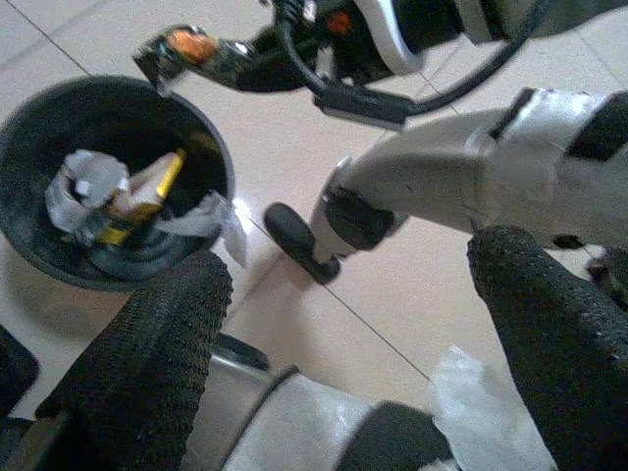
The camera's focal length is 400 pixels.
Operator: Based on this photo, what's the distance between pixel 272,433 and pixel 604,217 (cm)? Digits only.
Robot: 18.9
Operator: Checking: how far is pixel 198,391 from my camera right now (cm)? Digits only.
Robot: 8.1
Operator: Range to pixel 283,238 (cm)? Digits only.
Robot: 69.1
